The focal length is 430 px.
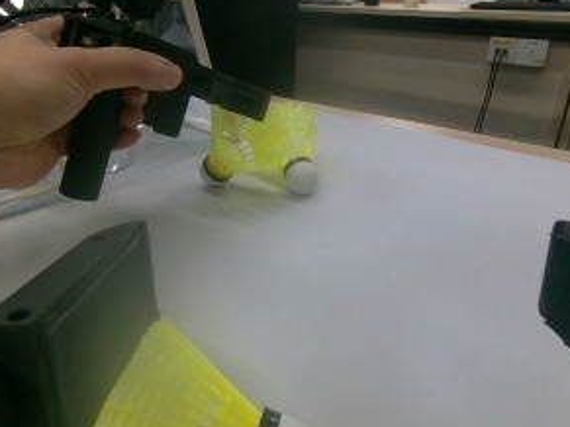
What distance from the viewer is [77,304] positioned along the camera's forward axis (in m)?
0.064

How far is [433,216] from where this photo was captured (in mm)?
304

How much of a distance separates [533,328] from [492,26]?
1420 millimetres

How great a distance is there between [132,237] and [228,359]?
0.419 feet

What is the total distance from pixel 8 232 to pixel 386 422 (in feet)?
0.915

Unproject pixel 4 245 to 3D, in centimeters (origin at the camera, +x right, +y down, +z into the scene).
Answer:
(-18.3, 2.1, 28.8)

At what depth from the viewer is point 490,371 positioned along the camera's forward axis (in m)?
0.182

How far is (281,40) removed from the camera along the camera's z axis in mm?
1296

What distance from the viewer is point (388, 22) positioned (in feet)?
5.073

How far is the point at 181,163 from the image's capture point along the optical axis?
1.340ft

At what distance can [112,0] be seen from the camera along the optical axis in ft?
0.798

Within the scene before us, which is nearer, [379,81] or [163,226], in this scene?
[163,226]

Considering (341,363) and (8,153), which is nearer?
(341,363)

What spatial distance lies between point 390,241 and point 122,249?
22.1cm

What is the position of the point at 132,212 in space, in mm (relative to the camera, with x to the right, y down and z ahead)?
(-114, -1, 325)

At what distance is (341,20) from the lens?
166.3cm

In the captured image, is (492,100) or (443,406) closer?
(443,406)

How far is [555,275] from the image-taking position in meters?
0.081

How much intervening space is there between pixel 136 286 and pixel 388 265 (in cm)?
19.5

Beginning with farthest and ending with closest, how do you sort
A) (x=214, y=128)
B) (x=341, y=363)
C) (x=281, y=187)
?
(x=281, y=187) > (x=214, y=128) > (x=341, y=363)

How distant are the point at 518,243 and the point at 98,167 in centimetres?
27.5

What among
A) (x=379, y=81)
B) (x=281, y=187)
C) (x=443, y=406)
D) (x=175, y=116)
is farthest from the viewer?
(x=379, y=81)

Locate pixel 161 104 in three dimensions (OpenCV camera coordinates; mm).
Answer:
(-81, -72, 286)
